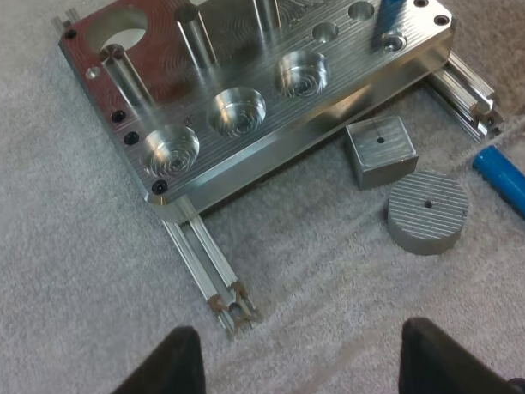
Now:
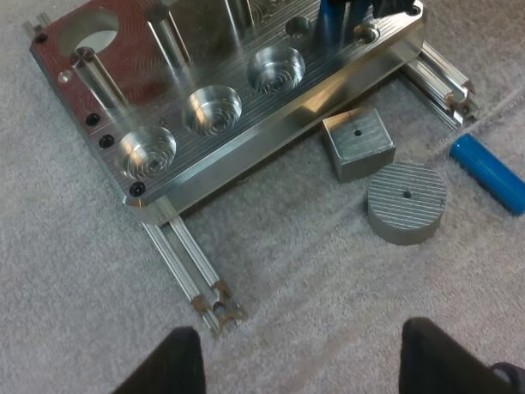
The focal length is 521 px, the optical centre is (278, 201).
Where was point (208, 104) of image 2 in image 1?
[232, 105]
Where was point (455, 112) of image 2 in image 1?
[480, 123]
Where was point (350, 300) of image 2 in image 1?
[366, 307]
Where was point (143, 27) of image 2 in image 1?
[172, 26]
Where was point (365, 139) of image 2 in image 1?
[387, 147]
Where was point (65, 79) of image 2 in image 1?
[93, 75]
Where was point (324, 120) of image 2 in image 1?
[347, 126]
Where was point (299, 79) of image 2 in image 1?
[324, 84]
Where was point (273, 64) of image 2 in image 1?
[298, 69]
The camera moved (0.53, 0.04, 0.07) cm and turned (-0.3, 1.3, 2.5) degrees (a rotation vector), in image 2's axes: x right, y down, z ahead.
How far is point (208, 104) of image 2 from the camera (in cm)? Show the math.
In image 1: (232, 105)
Lens distortion: small
With the camera's turn undone = (232, 105) rotated by (0.3, -1.3, -2.5) degrees = (216, 104)
Shift in x = 216 − 208 = 8 px, too small to triangulate
Depth by eye ≈ 35.6 cm
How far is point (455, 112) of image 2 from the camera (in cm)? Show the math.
In image 1: (480, 123)
Lens distortion: small
With the camera's turn undone = (480, 123) rotated by (0.3, -1.3, -2.5) degrees = (463, 112)
Shift in x = 463 − 455 = 8 px, too small to triangulate
Depth by eye ≈ 37.9 cm
